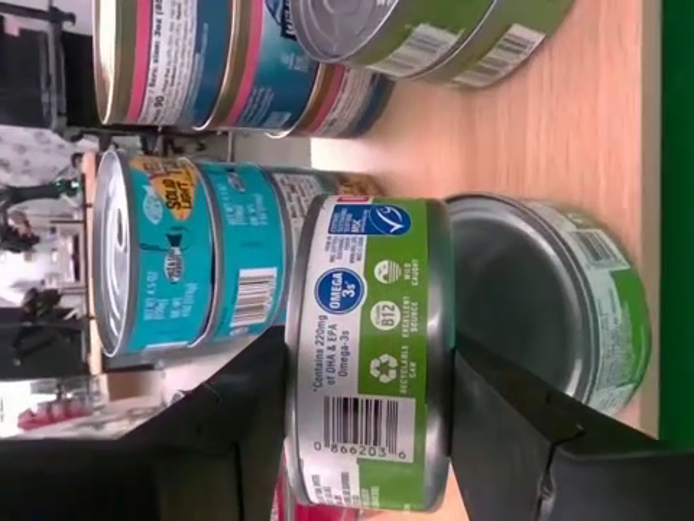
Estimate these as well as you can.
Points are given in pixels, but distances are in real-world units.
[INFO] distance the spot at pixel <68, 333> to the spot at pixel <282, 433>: 331 cm
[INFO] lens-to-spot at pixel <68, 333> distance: 285 cm
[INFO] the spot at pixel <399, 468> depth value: 9 cm
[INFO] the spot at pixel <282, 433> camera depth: 7 cm
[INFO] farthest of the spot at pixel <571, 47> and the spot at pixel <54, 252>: the spot at pixel <54, 252>
